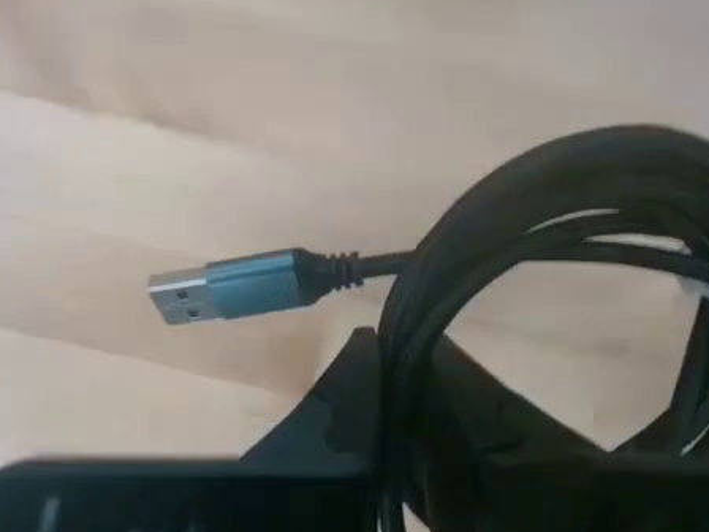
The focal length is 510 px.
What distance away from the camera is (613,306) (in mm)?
205

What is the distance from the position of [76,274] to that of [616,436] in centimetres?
23.0

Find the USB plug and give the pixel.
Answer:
(190,293)

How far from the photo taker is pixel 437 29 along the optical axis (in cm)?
18.9

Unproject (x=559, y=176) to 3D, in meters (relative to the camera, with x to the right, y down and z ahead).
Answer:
(0.040, -0.017, 0.101)

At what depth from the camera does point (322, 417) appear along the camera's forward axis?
0.218 ft

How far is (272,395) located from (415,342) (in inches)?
5.16

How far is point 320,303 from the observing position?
205 millimetres

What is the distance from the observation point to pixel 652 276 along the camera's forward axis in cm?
20.4

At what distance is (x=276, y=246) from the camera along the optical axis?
0.661ft

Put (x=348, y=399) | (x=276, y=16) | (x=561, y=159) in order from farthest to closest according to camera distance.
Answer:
(x=276, y=16) > (x=561, y=159) > (x=348, y=399)

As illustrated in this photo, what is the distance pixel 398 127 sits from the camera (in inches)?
7.66

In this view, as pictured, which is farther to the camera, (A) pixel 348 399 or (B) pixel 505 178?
(B) pixel 505 178

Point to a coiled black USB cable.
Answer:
(594, 252)

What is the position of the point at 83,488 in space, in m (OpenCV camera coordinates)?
(-0.018, 0.015, 0.033)

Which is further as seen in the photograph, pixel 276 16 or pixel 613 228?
pixel 276 16

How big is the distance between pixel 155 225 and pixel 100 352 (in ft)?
0.192

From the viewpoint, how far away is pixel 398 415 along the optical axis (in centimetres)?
9.3

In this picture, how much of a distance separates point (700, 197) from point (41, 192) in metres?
0.215
